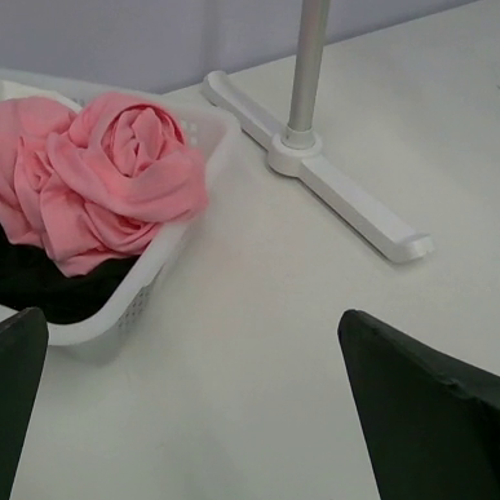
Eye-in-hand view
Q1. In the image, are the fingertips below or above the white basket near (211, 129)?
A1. below

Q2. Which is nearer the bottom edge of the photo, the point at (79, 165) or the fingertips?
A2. the fingertips

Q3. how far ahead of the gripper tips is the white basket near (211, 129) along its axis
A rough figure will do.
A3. 30 cm

